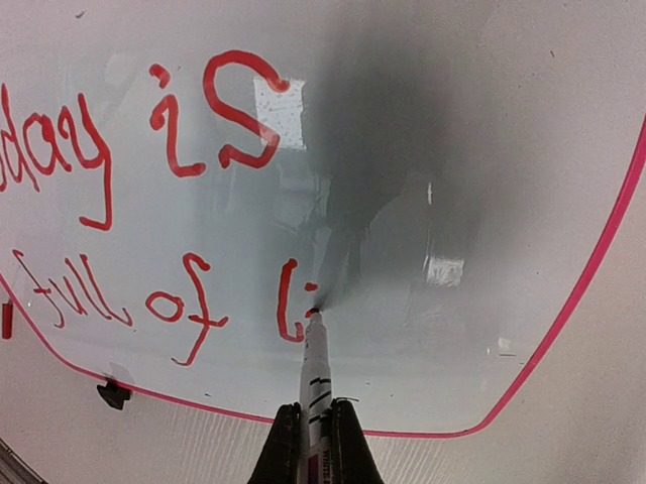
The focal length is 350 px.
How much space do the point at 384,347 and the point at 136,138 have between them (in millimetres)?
134

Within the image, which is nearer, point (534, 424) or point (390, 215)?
point (390, 215)

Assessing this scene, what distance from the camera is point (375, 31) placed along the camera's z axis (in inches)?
3.05

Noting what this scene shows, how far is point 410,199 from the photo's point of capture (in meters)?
0.106

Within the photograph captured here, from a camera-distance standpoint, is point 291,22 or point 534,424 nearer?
point 291,22

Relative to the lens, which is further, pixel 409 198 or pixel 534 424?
pixel 534 424

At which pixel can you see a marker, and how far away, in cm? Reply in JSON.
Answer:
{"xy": [313, 368], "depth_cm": 10.6}

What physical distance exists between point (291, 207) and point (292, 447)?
0.074m

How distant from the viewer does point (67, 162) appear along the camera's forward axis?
116 millimetres

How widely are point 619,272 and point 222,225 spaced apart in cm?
30.8

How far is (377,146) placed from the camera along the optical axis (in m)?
0.097

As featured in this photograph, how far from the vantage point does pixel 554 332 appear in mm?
132

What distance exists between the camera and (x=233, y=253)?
13.1 centimetres

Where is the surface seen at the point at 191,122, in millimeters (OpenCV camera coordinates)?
(-39, -38, 100)

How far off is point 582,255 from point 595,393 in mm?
205

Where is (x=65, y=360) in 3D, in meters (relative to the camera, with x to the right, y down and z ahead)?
(-0.221, 0.103, 0.239)

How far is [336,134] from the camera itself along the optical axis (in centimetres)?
9.7

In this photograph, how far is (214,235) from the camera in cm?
12.7
